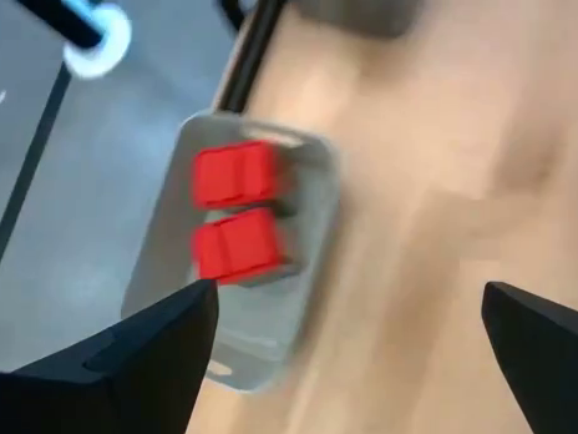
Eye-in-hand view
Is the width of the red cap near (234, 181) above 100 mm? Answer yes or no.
no

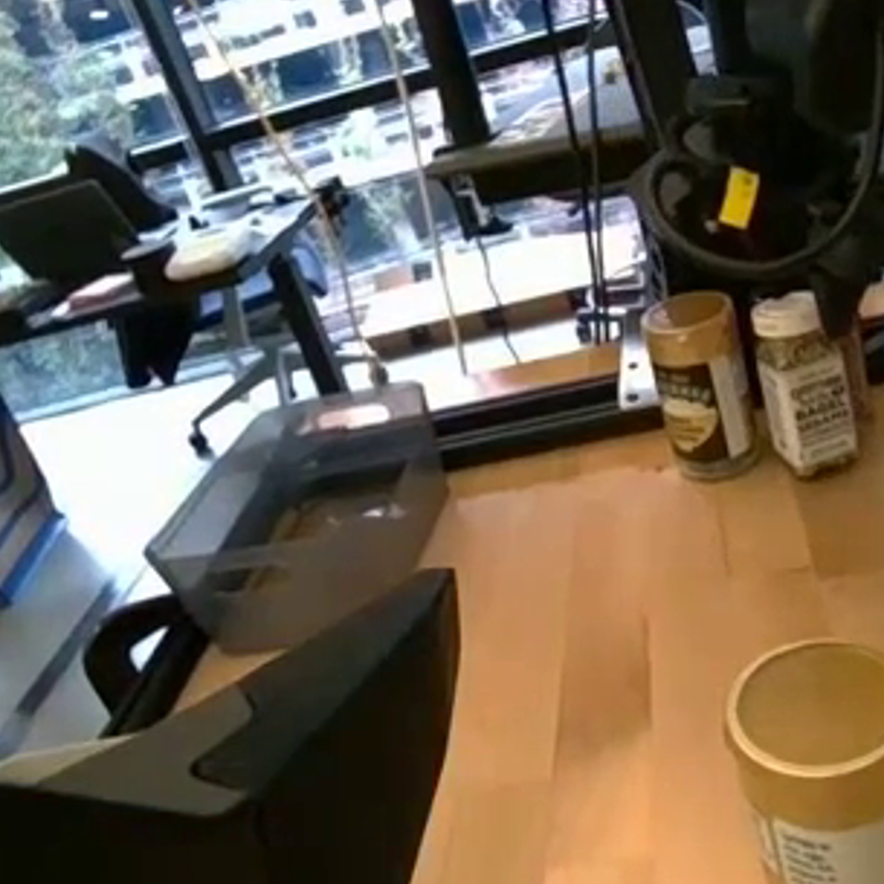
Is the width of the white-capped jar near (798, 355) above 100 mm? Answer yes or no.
no

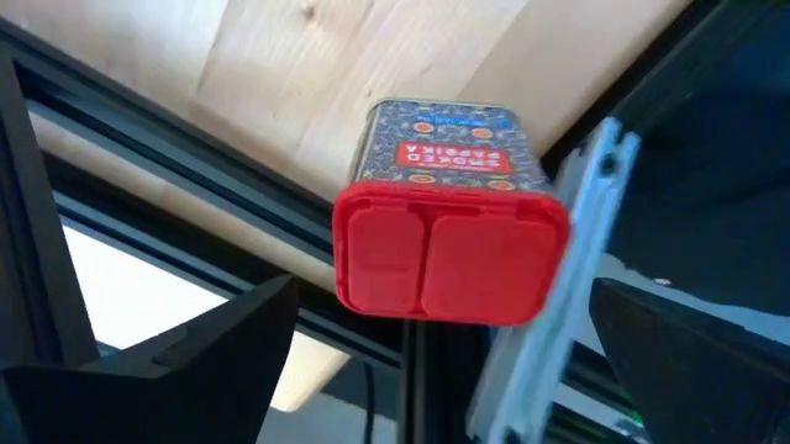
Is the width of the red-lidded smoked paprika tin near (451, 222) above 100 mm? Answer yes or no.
no

